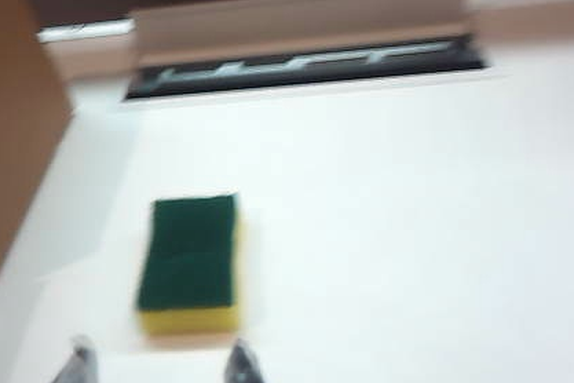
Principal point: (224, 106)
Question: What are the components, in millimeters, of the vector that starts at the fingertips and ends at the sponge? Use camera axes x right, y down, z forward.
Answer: (-17, 91, 329)

